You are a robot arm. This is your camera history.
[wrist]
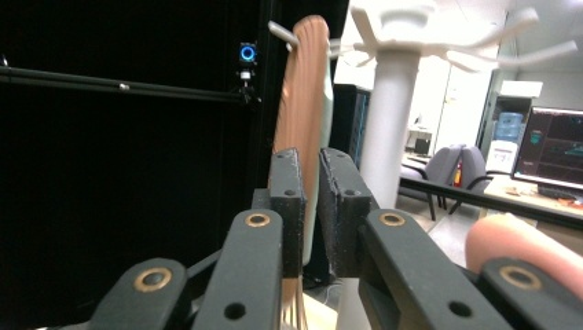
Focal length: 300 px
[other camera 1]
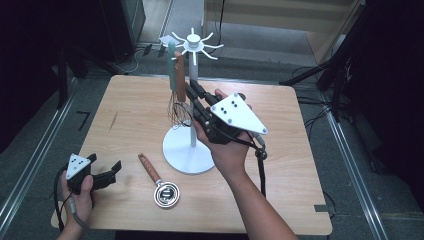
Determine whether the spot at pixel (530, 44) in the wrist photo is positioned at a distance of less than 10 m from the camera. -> yep
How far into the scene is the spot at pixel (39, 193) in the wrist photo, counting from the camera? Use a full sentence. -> The spot at pixel (39, 193) in the wrist photo lies at roughly 0.90 m from the camera.
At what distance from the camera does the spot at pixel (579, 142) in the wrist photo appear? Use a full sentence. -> The spot at pixel (579, 142) in the wrist photo lies at roughly 1.31 m from the camera.
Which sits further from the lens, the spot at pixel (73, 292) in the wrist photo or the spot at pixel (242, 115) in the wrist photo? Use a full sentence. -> Depth comparison of the spot at pixel (242, 115) in the wrist photo and the spot at pixel (73, 292) in the wrist photo: the farther is the spot at pixel (242, 115) in the wrist photo.
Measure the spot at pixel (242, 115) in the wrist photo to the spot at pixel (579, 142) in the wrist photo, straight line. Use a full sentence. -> In the real scene, the spot at pixel (242, 115) in the wrist photo and the spot at pixel (579, 142) in the wrist photo are separated by 1.51 m, point to point.
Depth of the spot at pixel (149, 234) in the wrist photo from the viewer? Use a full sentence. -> The scene depth at the spot at pixel (149, 234) in the wrist photo is 1.20 m.
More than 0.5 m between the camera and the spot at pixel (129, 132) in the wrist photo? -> yep
